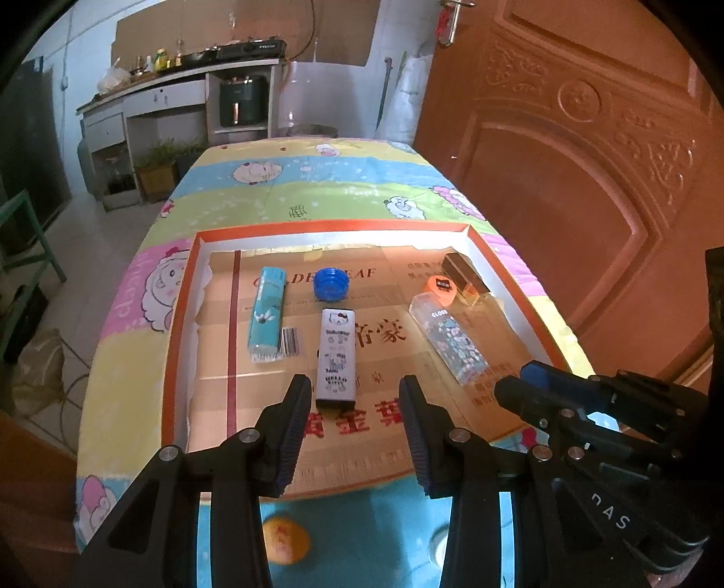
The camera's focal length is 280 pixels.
| the point at column 194, row 217 camera distance (centimeters) | 30.4 |
| the point at column 182, row 343 z distance from camera (centimeters) | 17.1 |
| depth at the point at column 412, row 533 (centimeters) | 12.8 |
| distance camera to the point at column 407, row 247 (centimeters) | 30.1 |
